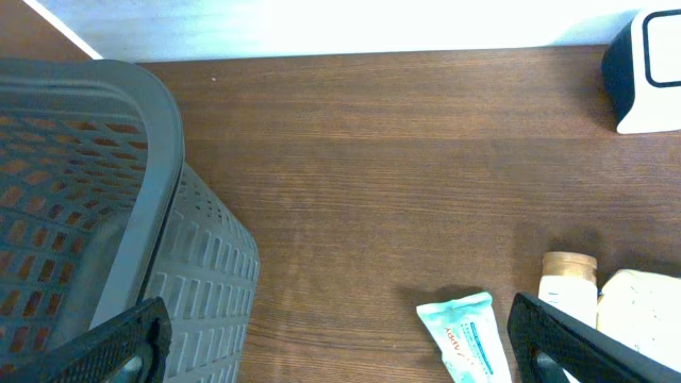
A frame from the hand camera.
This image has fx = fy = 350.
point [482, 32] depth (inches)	19.2
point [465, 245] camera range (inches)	16.4
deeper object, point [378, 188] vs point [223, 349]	point [378, 188]
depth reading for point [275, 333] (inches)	16.2
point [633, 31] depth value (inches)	15.3
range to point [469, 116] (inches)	18.7
